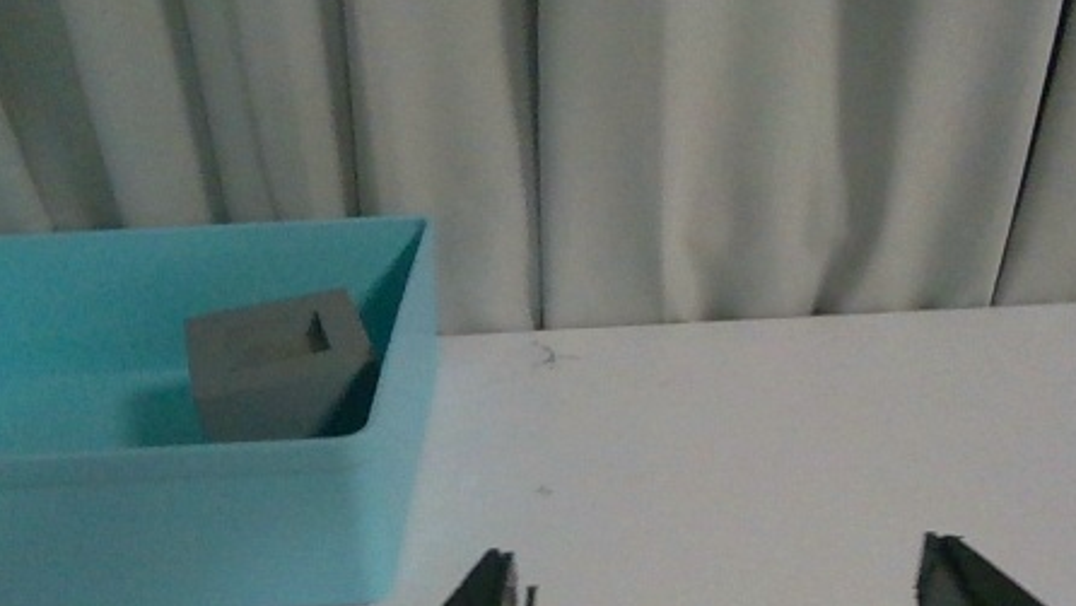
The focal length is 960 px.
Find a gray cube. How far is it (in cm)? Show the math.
Position in the image: (278, 368)
Opposite edges: (191, 388), (371, 354)
Size in pixels = √((371 − 191)² + (388 − 354)²) = 183 px
True size ≈ 8.7 cm
Depth = focal length × true size ÷ size in pixels = 960 × 8.7 ÷ 183 = 45.6 cm
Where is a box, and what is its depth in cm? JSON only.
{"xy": [44, 428], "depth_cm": 58.6}
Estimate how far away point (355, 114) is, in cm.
57.6
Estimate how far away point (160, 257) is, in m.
0.591
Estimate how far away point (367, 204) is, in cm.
61.0
